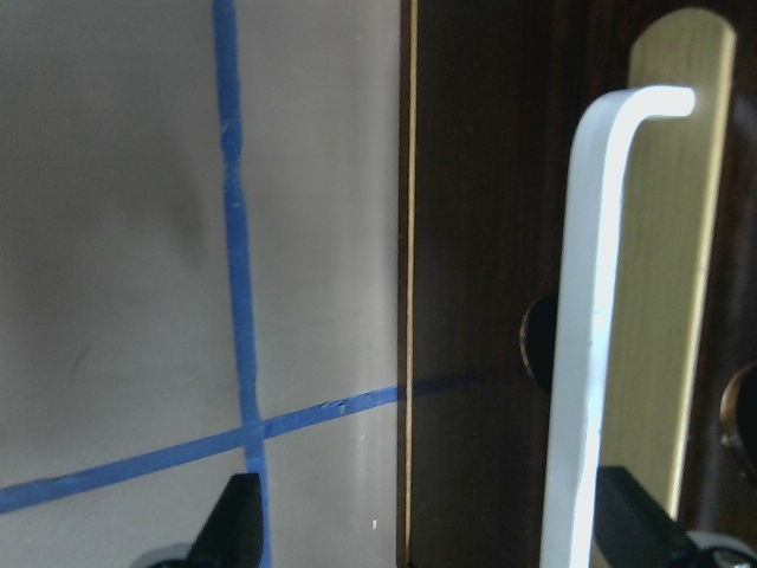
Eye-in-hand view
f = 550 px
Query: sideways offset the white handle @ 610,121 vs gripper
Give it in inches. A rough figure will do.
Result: 2 to the right
